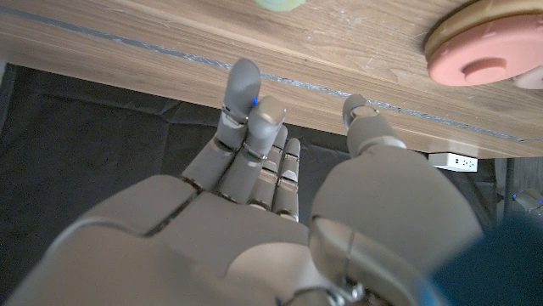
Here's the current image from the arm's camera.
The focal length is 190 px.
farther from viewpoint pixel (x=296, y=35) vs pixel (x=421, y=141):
Pixel (x=421, y=141)
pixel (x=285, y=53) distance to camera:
26.2 cm
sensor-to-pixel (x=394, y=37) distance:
20.7 cm
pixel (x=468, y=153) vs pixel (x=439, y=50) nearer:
Pixel (x=439, y=50)
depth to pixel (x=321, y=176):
61.9 cm
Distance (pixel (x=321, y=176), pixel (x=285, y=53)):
42.6 cm
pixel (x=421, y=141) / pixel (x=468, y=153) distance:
20.5 cm
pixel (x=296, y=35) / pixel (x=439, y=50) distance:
14.3 cm
